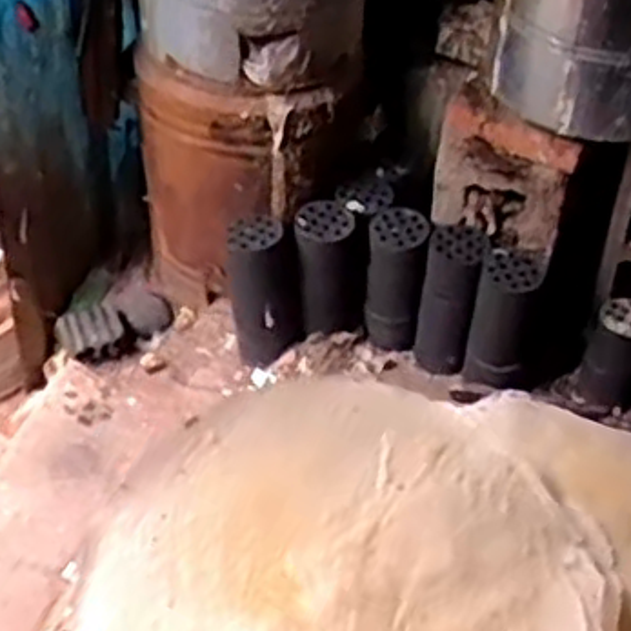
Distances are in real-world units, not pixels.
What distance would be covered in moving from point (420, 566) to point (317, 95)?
1084mm

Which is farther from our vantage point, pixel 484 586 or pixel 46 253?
pixel 46 253

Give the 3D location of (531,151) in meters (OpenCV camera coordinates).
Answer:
(0.352, -0.266, 1.688)

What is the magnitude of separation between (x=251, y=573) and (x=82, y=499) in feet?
3.29

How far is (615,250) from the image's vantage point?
1.90m

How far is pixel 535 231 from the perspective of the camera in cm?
175.8

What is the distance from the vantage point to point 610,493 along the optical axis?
0.79 m

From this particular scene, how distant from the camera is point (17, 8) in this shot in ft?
5.14

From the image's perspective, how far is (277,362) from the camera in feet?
6.17

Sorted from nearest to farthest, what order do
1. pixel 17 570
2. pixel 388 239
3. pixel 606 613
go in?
pixel 606 613
pixel 17 570
pixel 388 239

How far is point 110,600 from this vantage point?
0.73m

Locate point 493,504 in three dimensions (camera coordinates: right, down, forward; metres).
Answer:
(0.133, 0.141, 0.791)

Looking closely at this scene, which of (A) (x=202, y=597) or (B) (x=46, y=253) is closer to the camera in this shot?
(A) (x=202, y=597)

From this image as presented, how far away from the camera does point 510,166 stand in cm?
170.8

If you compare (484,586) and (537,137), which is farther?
(537,137)

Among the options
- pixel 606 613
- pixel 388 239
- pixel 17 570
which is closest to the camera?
pixel 606 613

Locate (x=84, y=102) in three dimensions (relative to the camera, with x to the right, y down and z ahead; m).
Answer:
(-0.398, -0.368, 1.847)

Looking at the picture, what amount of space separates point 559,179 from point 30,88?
861 mm

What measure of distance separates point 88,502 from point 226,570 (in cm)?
98.8

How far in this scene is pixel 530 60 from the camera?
5.255 ft

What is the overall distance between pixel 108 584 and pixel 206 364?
118.4cm

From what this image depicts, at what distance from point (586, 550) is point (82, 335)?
1.25m

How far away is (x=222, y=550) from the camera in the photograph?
0.77 metres
